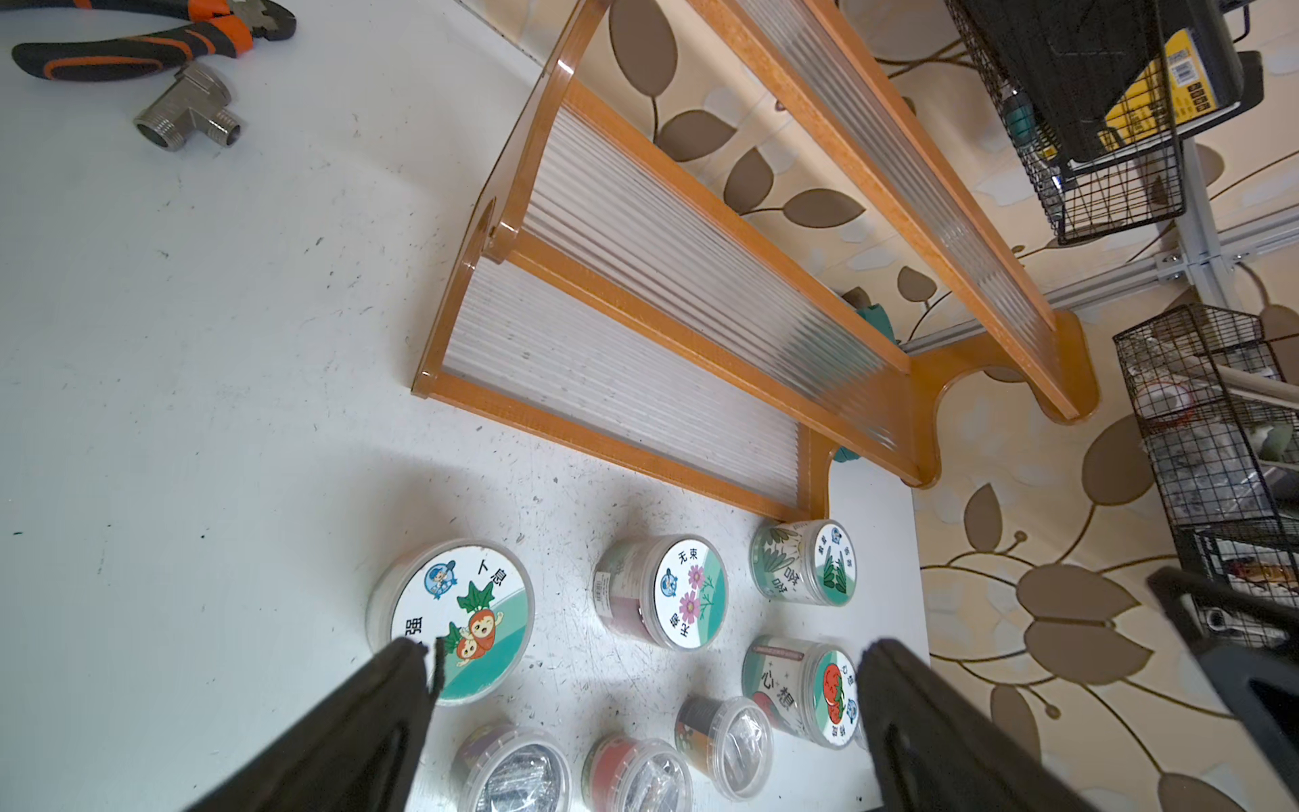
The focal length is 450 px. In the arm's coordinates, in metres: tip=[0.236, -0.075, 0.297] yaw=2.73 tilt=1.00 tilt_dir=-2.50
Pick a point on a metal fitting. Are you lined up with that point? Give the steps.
Metal fitting: pixel (187, 108)
Where the gripper would land if lowered vertically: (419, 615)
Offset right in the image ≈ -0.170 m
Offset up in the image ≈ 0.282 m
Image right, in the arm's axes = (cos(yaw), sin(yaw)) = (cos(2.73), sin(2.73)) = (-0.916, 0.400)
Image up, in the arm's axes = (-sin(yaw), cos(yaw)) = (-0.400, -0.916)
Move = offset right · image right + offset up · image up = -0.170 · (-0.916, 0.400) + 0.282 · (-0.400, -0.916) = (0.043, -0.326) m
New position = tip + move = (0.236, -0.075) + (0.043, -0.326) = (0.279, -0.401) m
Distance to move = √(0.043² + (-0.326)²) = 0.329 m
Lined up (within 0.02 m)? 0.329 ≥ 0.02, so no
